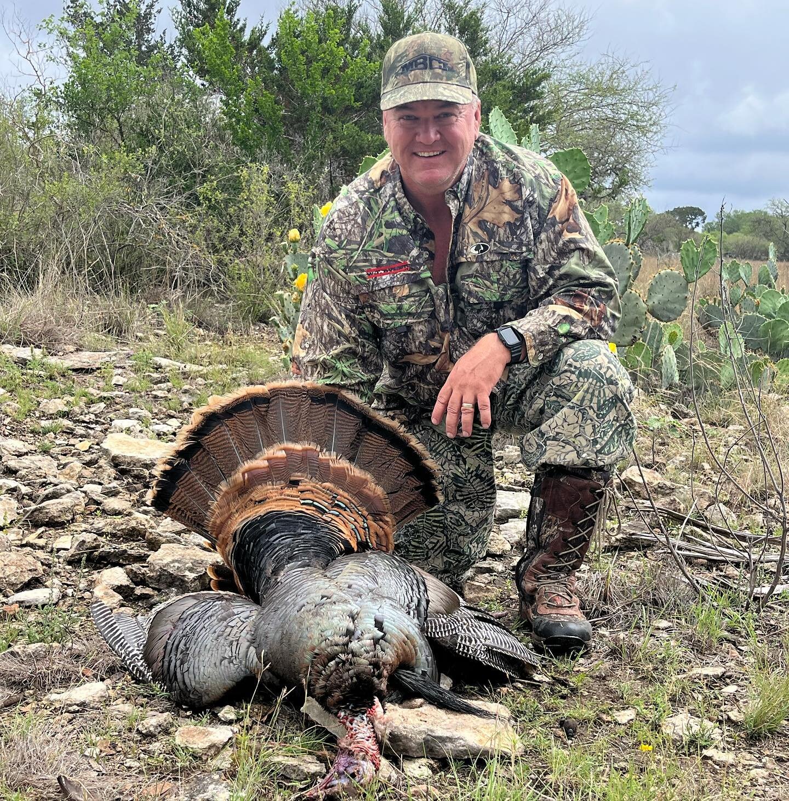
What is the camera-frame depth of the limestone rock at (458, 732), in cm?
227.1
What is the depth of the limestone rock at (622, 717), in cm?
260.9
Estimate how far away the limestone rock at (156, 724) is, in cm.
242.0
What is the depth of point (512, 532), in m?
4.223
